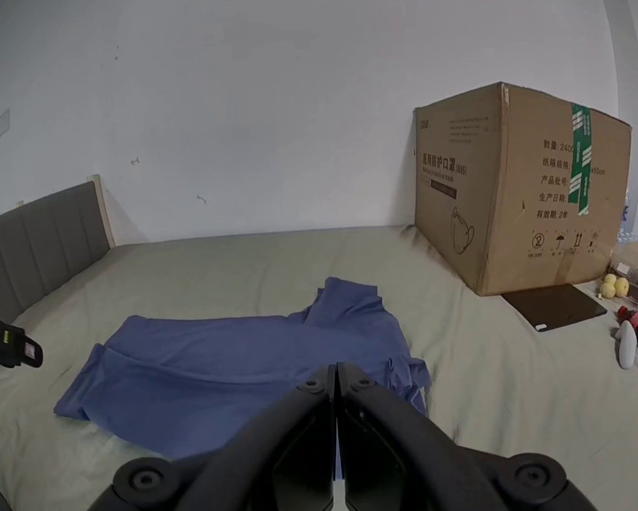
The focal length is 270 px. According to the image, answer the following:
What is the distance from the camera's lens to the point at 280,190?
42.68 inches

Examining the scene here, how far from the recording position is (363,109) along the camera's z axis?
3.117ft

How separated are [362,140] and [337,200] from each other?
0.263 meters

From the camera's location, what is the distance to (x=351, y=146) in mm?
1010

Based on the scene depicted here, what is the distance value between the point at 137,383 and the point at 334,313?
0.413 m

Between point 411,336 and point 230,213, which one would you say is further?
point 230,213

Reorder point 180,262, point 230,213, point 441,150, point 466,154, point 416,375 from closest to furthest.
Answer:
point 416,375 < point 466,154 < point 441,150 < point 180,262 < point 230,213

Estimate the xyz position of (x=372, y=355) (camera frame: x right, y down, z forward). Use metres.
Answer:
(0.090, 0.172, 0.442)

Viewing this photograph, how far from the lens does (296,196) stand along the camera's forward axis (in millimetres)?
1093

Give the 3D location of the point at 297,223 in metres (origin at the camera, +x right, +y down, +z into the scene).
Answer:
(-0.090, -0.135, 1.136)

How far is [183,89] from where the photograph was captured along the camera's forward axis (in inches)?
35.98

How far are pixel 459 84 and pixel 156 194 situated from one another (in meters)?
1.398

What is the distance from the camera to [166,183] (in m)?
1.074

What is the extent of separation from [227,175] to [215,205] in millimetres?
141

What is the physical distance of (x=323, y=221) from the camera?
1.132 meters

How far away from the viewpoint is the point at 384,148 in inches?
39.74

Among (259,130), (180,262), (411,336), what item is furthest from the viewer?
(259,130)

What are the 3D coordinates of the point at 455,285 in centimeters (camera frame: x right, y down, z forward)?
(34.5, 7.8, 63.3)

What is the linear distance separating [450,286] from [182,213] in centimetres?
110.2

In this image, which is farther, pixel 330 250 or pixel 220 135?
pixel 220 135

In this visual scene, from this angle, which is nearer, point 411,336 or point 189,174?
point 411,336

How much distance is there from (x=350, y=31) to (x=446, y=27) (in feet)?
1.331

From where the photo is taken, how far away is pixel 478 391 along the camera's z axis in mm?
336
